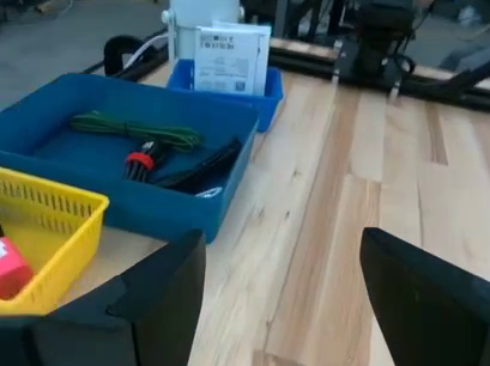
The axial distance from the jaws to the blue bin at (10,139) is 0.299 meters.
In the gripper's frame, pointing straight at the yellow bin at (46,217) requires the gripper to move down.
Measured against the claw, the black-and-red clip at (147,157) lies left.
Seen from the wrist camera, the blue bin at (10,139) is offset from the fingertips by 0.267 meters to the left.
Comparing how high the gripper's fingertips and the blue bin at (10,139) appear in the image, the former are lower.
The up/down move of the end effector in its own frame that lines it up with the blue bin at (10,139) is 0.045 meters down.
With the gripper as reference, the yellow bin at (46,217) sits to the left.
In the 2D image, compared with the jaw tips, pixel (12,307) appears lower.
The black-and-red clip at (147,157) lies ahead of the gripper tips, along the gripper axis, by 0.304 meters.
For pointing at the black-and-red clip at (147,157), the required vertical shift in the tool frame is down.
